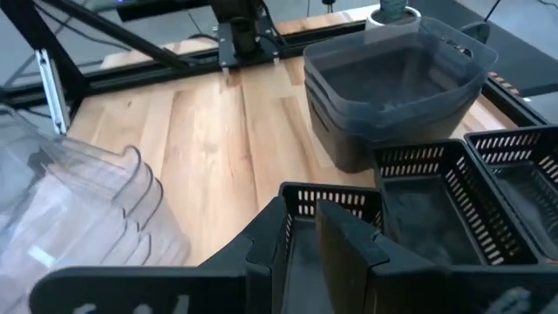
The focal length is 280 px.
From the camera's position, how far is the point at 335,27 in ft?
2.09

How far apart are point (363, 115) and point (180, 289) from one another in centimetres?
29.0

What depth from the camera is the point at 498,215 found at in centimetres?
27.6

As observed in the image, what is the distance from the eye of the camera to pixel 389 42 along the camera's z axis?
0.41 m

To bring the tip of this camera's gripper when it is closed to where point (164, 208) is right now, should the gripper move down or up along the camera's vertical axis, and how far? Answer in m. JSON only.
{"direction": "down", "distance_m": 0.030}

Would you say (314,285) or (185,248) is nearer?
(314,285)

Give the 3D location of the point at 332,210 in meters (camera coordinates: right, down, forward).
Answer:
(0.018, 0.017, 0.093)

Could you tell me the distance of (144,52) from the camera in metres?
0.55

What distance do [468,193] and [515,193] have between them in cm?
7.4

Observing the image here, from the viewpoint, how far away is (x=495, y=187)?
0.934 ft

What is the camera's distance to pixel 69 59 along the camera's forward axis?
1.801 feet

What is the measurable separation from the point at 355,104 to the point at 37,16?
571 mm

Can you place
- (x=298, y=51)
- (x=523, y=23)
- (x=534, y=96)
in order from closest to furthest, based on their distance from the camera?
1. (x=298, y=51)
2. (x=534, y=96)
3. (x=523, y=23)

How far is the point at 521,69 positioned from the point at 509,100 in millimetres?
1848

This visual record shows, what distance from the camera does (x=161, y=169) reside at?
430 millimetres

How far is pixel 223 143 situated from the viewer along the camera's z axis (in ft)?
1.49

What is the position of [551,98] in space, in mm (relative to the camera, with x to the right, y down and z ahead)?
(1536, -336, 1560)

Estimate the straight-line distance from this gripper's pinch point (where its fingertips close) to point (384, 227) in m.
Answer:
0.20

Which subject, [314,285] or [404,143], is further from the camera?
[404,143]

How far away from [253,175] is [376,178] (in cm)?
17.0

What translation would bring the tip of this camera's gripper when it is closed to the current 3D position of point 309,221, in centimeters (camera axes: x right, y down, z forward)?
(2.8, 5.9, 23.5)

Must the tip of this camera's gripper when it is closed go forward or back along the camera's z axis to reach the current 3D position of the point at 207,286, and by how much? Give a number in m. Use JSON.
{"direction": "back", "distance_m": 0.075}

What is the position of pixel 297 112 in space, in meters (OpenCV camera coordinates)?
(0.034, -0.078, 0.484)

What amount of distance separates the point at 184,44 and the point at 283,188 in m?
0.53

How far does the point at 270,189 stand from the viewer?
384 mm

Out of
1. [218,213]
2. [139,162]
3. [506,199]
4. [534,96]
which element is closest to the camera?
[139,162]

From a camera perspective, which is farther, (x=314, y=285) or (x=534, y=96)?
(x=534, y=96)
